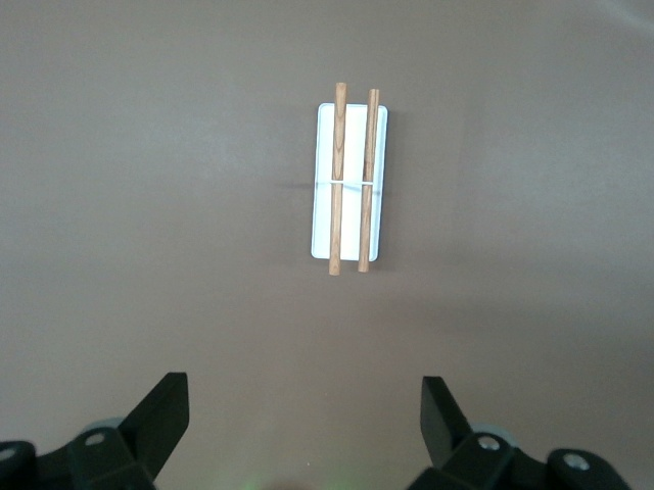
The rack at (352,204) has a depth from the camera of 0.59 m.
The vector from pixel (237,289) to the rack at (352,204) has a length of 0.24 m.
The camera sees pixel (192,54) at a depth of 0.61 m.
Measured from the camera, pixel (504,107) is 0.60 m away.
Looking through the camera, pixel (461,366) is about 0.66 m away.
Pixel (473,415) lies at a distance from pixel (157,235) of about 0.61 m.
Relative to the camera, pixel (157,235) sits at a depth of 0.65 m.
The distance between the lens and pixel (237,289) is 0.66 m.
